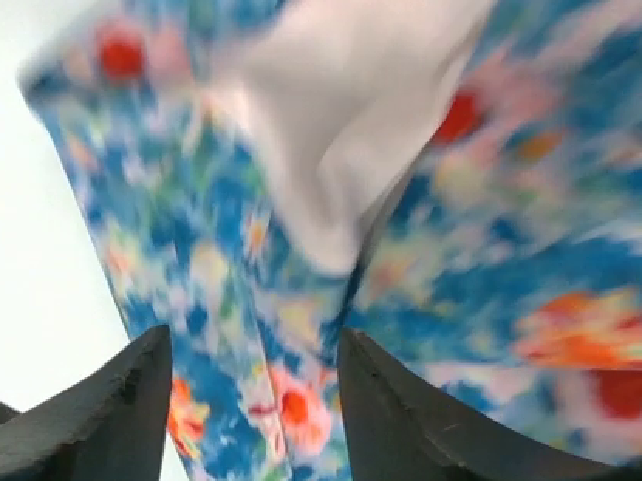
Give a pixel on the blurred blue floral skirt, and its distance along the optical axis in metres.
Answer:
[562,254], 0.190 metres

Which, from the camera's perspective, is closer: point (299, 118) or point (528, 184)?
point (528, 184)

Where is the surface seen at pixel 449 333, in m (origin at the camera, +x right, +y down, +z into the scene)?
(0.043, 0.032, 0.209)

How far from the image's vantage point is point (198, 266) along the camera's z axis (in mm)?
243

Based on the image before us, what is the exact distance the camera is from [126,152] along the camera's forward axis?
0.237 metres

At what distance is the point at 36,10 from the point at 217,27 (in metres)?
0.081

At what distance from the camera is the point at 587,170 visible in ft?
0.639

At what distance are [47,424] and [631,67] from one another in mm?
201

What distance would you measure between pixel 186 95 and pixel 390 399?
17.0 cm

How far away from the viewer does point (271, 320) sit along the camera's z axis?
23.7 centimetres

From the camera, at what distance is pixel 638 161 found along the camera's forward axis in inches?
7.61

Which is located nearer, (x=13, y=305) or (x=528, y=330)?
(x=528, y=330)

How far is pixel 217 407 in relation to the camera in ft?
0.796

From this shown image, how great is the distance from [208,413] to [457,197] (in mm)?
130

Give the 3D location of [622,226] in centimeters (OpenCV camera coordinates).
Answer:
(8.8, -0.4, 18.7)

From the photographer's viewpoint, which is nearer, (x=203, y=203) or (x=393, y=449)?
(x=393, y=449)

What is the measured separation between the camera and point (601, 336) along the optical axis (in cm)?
18.7

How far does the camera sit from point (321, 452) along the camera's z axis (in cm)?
24.4
